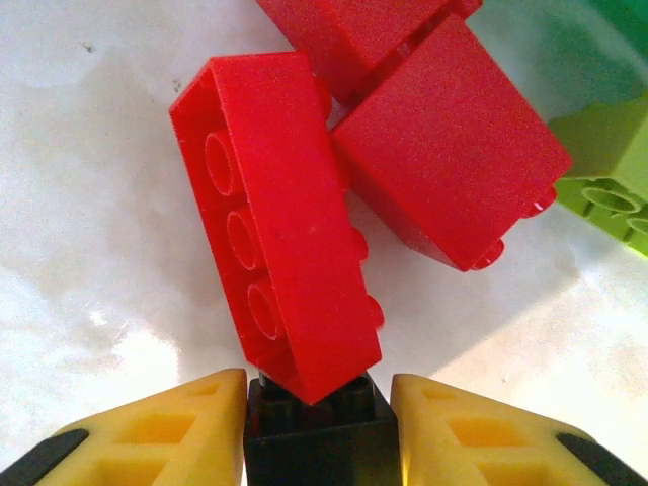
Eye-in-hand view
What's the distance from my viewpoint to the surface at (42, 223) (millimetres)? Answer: The z-distance from the camera to the surface at (42, 223) is 97 millimetres.
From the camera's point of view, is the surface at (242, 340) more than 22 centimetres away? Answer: no
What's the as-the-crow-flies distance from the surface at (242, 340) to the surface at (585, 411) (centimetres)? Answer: The direct distance between the surface at (242, 340) and the surface at (585, 411) works out to 11 centimetres.
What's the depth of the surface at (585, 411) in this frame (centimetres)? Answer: Relative to the camera, the surface at (585, 411) sits at a depth of 13 centimetres.
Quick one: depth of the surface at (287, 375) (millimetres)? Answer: The surface at (287, 375) is at a depth of 82 millimetres.
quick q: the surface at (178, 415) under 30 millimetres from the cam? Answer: no
